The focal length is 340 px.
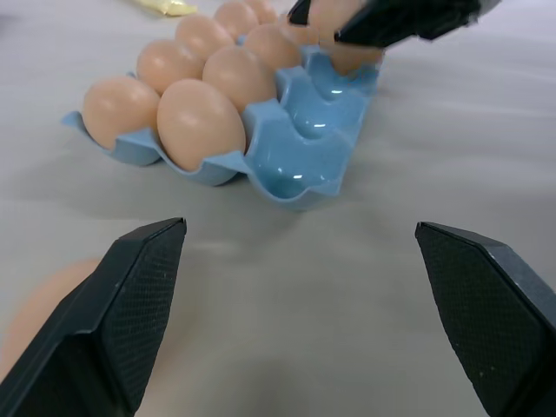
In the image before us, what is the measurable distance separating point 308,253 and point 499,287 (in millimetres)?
92

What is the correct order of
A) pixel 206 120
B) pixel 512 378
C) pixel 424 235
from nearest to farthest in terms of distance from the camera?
pixel 512 378 < pixel 424 235 < pixel 206 120

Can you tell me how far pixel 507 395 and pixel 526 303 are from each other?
1.8 centimetres

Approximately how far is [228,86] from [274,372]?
0.472 ft

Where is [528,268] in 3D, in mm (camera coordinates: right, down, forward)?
(51, 12, 69)

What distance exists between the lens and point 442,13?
0.630 feet

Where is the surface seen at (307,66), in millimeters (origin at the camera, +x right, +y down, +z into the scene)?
(21, -101, 239)

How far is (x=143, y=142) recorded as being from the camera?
16.1cm

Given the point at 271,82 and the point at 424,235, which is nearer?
the point at 424,235

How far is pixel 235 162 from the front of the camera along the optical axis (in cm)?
15.5

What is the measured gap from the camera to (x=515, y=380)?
0.062 metres

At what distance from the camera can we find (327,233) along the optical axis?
0.164m

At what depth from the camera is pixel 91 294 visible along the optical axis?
62mm

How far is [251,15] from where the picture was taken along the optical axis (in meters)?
0.275

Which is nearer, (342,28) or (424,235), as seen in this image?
(424,235)

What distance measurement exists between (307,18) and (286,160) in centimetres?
13.0

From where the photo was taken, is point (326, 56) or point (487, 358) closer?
point (487, 358)

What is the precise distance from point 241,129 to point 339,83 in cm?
11.2

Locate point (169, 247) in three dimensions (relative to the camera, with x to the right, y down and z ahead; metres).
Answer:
(-0.028, 0.010, 0.089)

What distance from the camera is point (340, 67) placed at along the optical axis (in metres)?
0.249

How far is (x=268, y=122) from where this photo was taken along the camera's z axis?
0.176 m

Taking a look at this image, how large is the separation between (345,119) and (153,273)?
166 mm

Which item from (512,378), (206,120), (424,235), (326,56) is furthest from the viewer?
(326,56)
